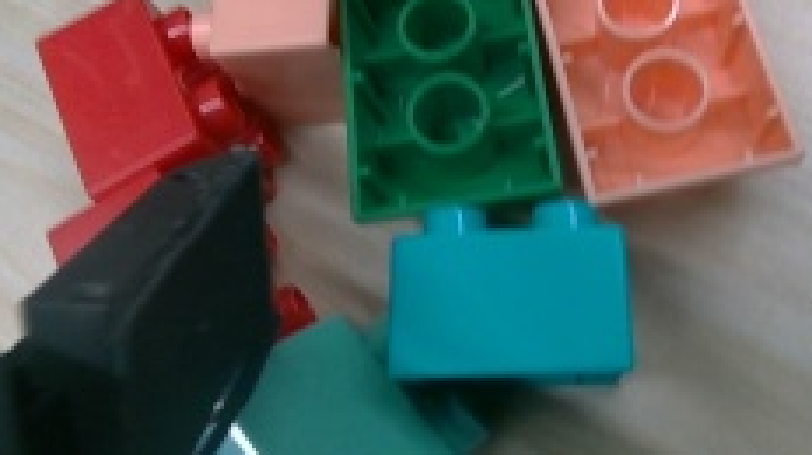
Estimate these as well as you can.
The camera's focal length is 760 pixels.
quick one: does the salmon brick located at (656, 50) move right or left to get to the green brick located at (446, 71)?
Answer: left
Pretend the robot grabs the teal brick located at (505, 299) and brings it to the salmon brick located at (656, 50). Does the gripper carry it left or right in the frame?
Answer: right
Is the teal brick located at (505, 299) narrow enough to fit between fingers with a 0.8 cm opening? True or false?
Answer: False
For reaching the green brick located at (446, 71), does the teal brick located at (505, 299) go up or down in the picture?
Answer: up
